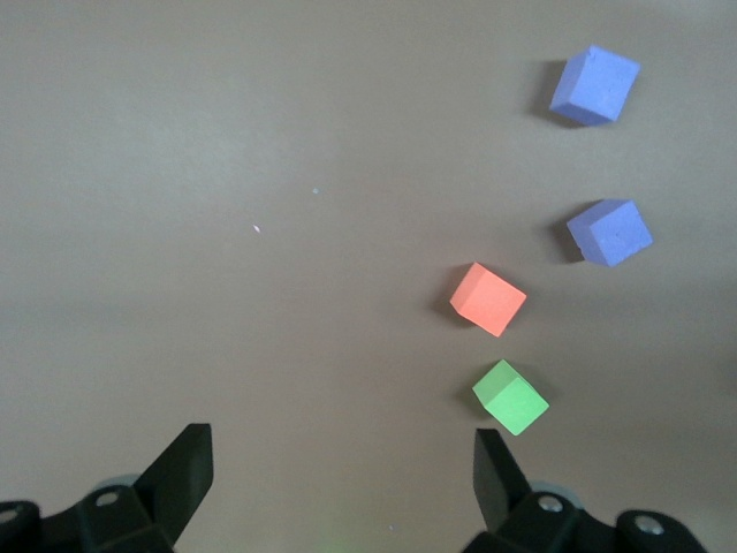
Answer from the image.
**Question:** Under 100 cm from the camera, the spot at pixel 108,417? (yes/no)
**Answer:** yes

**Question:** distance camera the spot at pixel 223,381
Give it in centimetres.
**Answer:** about 61.6 cm

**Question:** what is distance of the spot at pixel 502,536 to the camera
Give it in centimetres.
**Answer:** about 8.8 cm

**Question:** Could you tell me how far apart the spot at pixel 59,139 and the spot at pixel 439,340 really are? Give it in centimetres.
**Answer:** about 54.6 cm

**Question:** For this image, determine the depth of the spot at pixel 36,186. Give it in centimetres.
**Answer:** about 55.9 cm

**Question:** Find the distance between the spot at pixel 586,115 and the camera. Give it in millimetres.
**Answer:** about 513 mm

